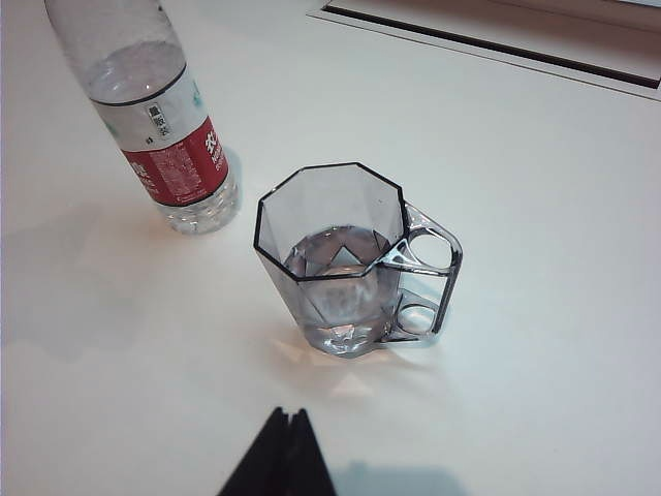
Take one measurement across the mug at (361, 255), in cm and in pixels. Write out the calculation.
Physical size ≈ 12.5 cm
Endpoints: (310, 166), (410, 340)
Size in the image = √((410 - 310)² + (340 - 166)²) = 201 px
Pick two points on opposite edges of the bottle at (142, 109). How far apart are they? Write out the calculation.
Physical size ≈ 5.9 cm
Endpoints: (106, 125), (196, 86)
Size in the image = √((196 - 106)² + (125 - 86)²) = 98 px
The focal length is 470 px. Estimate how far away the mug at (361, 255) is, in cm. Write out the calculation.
Depth = focal length · physical size / size in the image = 470 · 12.5 / 201 = 29.2 cm
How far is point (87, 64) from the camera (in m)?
0.257
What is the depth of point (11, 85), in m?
0.545
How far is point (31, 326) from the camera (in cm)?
34.0
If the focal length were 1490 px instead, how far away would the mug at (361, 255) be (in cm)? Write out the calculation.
Depth = focal length · physical size / size in the image = 1490 · 12.5 / 201 = 92.7 cm
